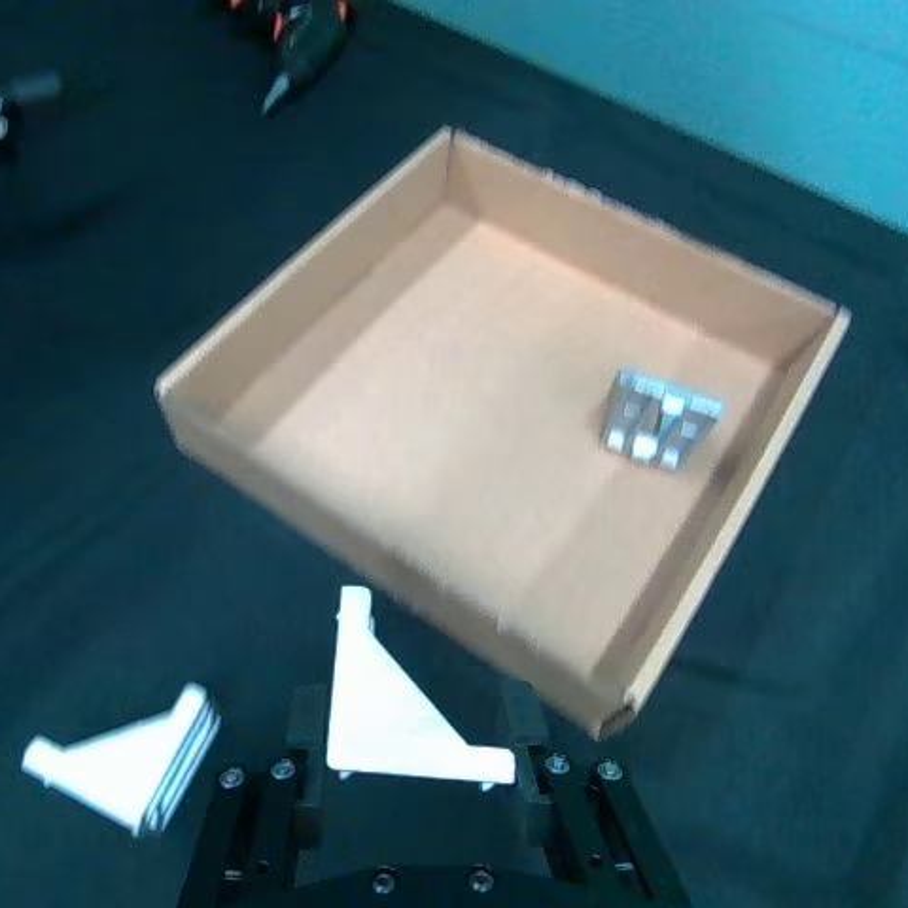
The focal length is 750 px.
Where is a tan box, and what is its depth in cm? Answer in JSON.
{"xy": [405, 388], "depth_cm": 32.6}
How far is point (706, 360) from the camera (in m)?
0.339
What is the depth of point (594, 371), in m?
0.333
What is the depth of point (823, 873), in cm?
23.4
